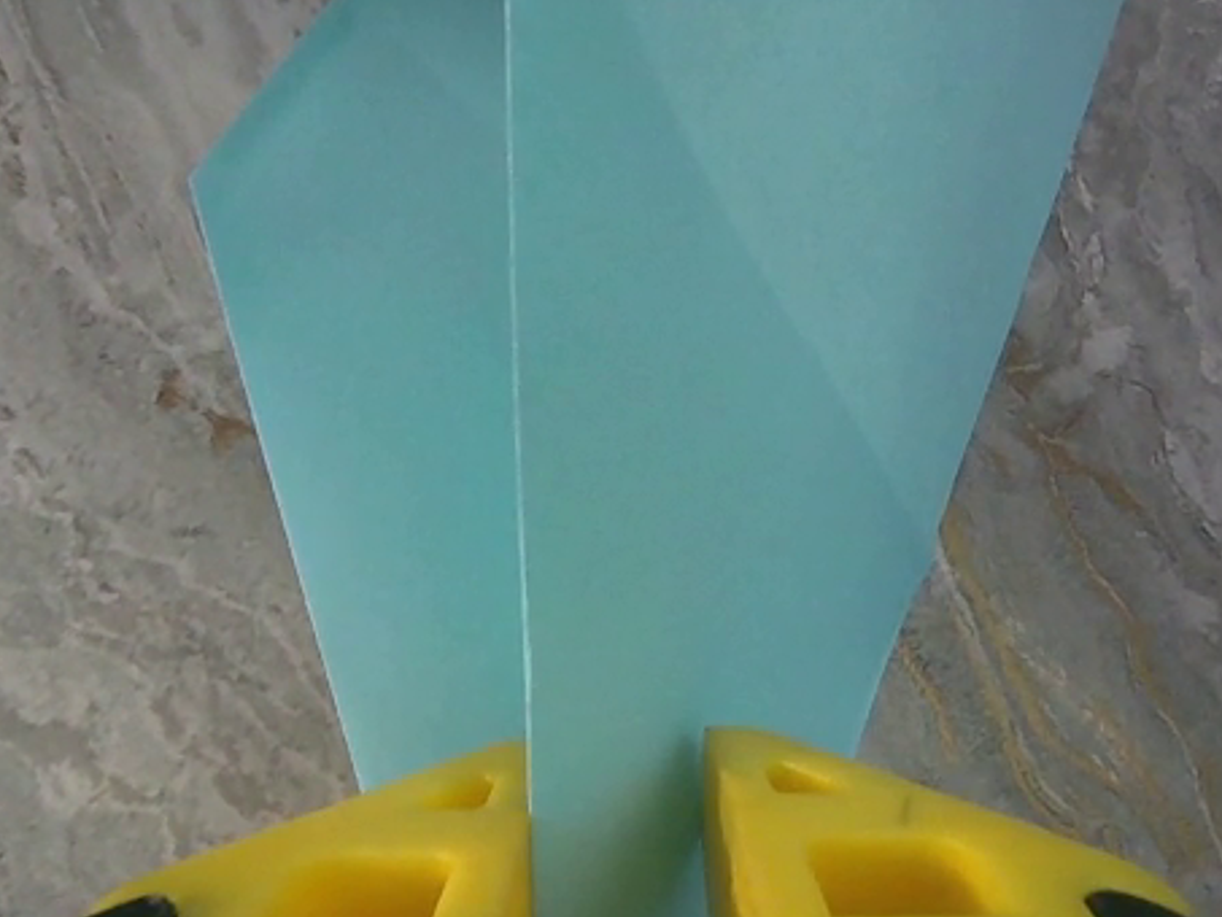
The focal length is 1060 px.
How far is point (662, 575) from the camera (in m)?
0.09
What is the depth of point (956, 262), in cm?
11.6
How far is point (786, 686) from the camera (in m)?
0.10
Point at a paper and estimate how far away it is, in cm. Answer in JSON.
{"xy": [745, 130], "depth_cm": 8.6}
